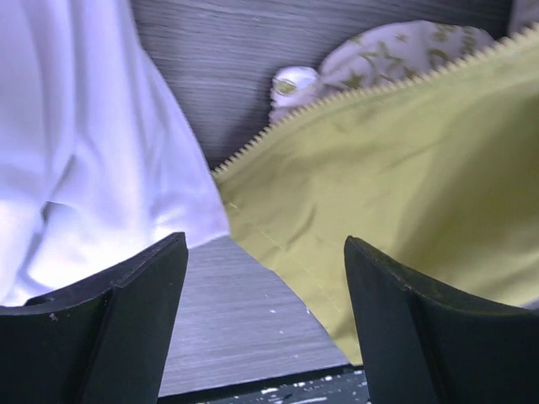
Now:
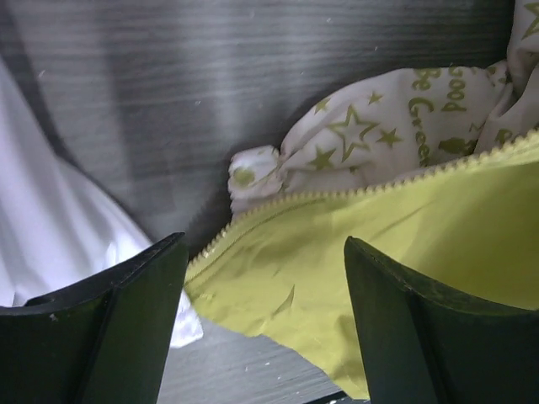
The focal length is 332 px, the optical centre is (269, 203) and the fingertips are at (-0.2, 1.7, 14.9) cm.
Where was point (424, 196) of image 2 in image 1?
[437, 129]
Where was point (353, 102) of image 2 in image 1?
[383, 39]
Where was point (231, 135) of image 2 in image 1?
[278, 54]
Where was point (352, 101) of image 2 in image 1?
[382, 39]
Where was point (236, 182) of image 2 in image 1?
[277, 91]
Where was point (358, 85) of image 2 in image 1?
[387, 28]
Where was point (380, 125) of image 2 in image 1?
[404, 63]
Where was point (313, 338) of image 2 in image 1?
[320, 288]
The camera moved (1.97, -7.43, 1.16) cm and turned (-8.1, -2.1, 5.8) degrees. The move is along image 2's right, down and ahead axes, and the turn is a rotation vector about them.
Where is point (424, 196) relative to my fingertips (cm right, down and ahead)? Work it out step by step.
In image 1: (437, 129)
Lens distortion: small
With the camera's turn undone = (437, 129) rotated by (8.1, 2.1, -5.8) degrees = (450, 57)
Parallax in y = 57 − 196 = -139 px
Pixels from centre = 57 − 203 = -146 px
Depth = (focal length × move down − pixels from centre × move ahead) / parallax = (332 × (-7.43) − (-146) × 1.16) / (-139) = (-2466.76 − (-169.36)) / (-139) = -2297.4 / (-139) = 16.5 cm
Right of the camera = (x − centre x) × depth / focal length = (424 − 269) × 16.5 / 332 = 7.7 cm
Down from the camera = (y − centre y) × depth / focal length = (196 − 203) × 16.5 / 332 = -0.3 cm
Offset = (right, down, depth) − fingertips = (7.7, -0.3, 16.5) − (-0.2, 1.7, 14.9) = (7.9, -2.0, 1.6) cm
If I closed now, would that point be between the fingertips? no
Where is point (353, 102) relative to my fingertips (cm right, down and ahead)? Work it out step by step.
In image 1: (383, 39)
Lens distortion: small
With the camera's turn undone = (383, 39) rotated by (8.1, 2.1, -5.8) degrees = (386, -40)
Parallax in y = -40 − 102 = -142 px
Pixels from centre = -40 − 203 = -243 px
Depth = (focal length × move down − pixels from centre × move ahead) / parallax = (332 × (-7.43) − (-243) × 1.16) / (-142) = (-2466.76 − (-281.88)) / (-142) = -2184.88 / (-142) = 15.4 cm
Right of the camera = (x − centre x) × depth / focal length = (353 − 269) × 15.4 / 332 = 3.9 cm
Down from the camera = (y − centre y) × depth / focal length = (102 − 203) × 15.4 / 332 = -4.7 cm
Offset = (right, down, depth) − fingertips = (3.9, -4.7, 15.4) − (-0.2, 1.7, 14.9) = (4.1, -6.4, 0.5) cm
If I closed now, would that point be between the fingertips? no
